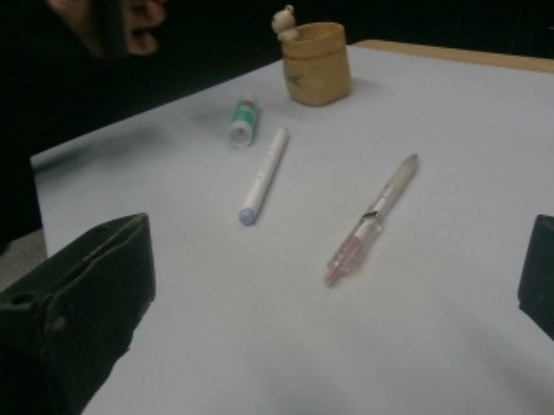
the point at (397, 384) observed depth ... 0.166 m
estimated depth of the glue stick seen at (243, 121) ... 0.396 m
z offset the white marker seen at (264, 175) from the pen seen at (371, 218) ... 0.071 m
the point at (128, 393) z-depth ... 0.195 m
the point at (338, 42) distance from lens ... 0.411 m
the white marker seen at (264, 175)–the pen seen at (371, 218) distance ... 0.109 m
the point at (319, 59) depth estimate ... 0.412 m
